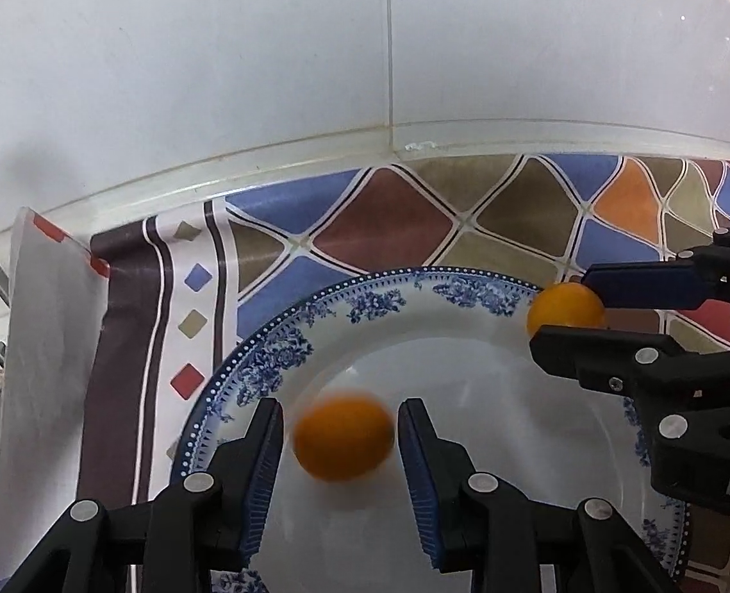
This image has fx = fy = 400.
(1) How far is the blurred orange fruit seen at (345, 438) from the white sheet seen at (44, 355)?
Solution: ~0.148 meters
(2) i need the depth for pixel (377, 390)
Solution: ~0.168 meters
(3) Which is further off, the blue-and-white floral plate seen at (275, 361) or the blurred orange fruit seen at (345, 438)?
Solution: The blue-and-white floral plate
